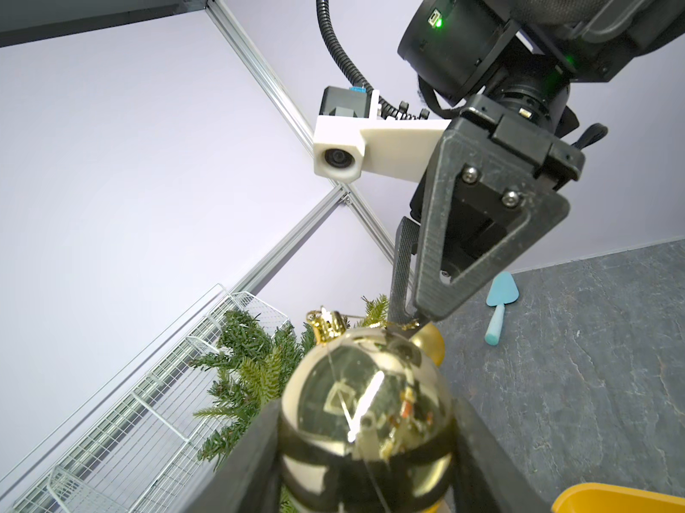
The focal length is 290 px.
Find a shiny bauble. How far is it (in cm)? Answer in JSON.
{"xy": [367, 421], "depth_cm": 6.8}
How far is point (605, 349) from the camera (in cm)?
44.1
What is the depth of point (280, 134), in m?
0.811
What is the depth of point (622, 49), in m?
0.137
